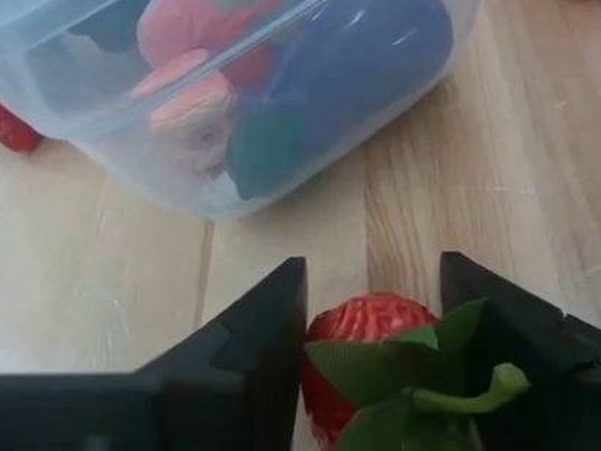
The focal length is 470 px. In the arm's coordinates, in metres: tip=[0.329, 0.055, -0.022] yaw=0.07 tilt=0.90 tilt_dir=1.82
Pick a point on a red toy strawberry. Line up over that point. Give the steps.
Red toy strawberry: at (363, 342)
Spot straight below the gripper: (378, 280)
Offset right in the image: about 0.001 m
Offset up in the image: about -0.020 m
Image right, in the arm's axes = (cos(yaw), sin(yaw)) = (cos(0.07), sin(0.07)) = (0.998, 0.070)
Image up, in the arm's axes = (-sin(yaw), cos(yaw)) = (-0.070, 0.998)
Move = offset right * image right + offset up * image up = 0.001 * (0.998, 0.070) + (-0.020) * (-0.070, 0.998) = (0.002, -0.020) m
Goal = tip + move = (0.329, 0.055) + (0.002, -0.020) = (0.331, 0.035) m
Length of the move = sqrt(0.002^2 + (-0.020)^2) = 0.02010 m
Already lined up (within 0.02 m)? 0.02010 >= 0.02, so no
